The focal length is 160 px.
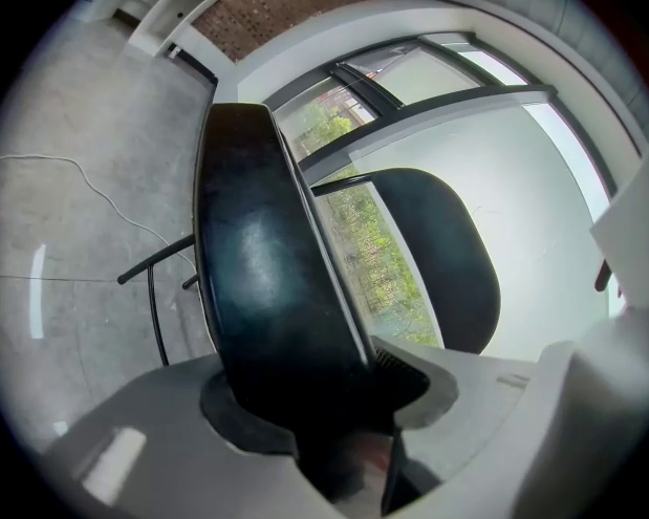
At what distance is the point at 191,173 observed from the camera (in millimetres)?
640

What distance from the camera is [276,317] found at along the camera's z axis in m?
0.067

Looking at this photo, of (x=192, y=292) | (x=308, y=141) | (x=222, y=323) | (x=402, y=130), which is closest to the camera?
(x=222, y=323)

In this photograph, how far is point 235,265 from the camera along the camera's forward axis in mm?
69

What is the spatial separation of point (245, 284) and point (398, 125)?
2.766ft

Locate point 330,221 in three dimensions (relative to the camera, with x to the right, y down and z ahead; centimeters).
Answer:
(3.0, -18.3, 75.2)

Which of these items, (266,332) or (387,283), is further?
(387,283)

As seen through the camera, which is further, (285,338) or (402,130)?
(402,130)

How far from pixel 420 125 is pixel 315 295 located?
0.925 m

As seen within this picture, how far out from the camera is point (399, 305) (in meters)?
0.599

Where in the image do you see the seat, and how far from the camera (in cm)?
(262,271), 6.9 cm

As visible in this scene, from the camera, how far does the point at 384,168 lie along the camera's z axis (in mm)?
641

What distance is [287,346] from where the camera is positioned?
0.066m

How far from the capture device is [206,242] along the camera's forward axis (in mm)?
70

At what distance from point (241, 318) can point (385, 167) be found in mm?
797

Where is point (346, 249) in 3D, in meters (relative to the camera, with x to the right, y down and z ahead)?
(0.100, -0.048, 0.709)

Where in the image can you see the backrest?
[441, 251]

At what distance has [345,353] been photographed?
0.067 meters

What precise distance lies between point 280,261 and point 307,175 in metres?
0.761
